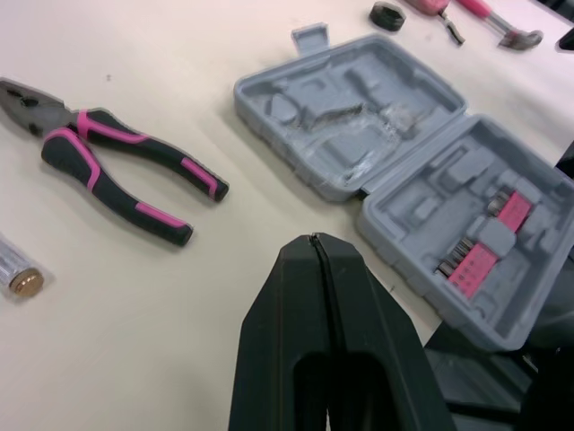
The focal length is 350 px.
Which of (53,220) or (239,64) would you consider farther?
(239,64)

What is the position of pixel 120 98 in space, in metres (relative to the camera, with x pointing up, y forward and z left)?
(0.084, 0.245, 0.117)

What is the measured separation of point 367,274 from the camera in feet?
0.237

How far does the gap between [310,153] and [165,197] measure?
0.105 meters

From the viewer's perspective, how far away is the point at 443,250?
0.764 feet

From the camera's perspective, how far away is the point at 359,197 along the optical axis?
0.246 metres

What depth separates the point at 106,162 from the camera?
0.688 ft

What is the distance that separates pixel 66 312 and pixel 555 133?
0.482 m

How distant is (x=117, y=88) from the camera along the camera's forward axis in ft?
0.817

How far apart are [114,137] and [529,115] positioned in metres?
0.429

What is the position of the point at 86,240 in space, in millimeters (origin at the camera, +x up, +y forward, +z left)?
(-12, 183, 105)

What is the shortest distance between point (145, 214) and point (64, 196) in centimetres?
5.1

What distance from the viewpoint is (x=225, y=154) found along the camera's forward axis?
242 mm

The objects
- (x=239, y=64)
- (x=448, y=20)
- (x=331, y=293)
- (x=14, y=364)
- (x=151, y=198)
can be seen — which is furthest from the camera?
(x=448, y=20)

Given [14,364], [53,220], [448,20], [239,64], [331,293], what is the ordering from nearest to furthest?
[331,293] → [14,364] → [53,220] → [239,64] → [448,20]

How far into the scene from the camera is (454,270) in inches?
8.53

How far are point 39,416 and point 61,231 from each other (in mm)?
86

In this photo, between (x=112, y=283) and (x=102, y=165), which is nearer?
(x=112, y=283)

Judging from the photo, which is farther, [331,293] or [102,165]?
[102,165]

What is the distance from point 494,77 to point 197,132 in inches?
14.99

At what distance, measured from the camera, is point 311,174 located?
9.02 inches

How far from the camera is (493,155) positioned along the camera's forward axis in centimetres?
31.3

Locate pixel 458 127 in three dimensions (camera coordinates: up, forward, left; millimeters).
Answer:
(79, 304, -149)
